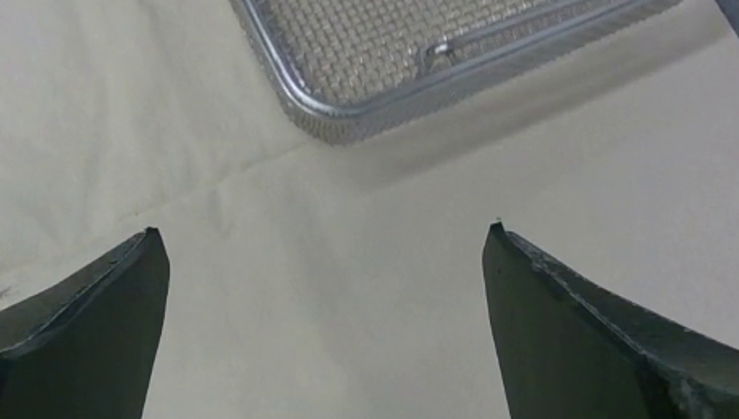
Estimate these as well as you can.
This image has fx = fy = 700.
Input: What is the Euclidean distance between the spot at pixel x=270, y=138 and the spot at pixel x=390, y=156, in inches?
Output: 2.3
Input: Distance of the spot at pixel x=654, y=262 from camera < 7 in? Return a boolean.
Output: false
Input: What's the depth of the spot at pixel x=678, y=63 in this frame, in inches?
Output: 15.1
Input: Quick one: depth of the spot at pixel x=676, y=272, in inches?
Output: 14.0
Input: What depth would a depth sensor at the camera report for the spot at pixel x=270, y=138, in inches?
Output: 13.2
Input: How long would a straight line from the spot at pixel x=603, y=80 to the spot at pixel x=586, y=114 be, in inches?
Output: 0.9
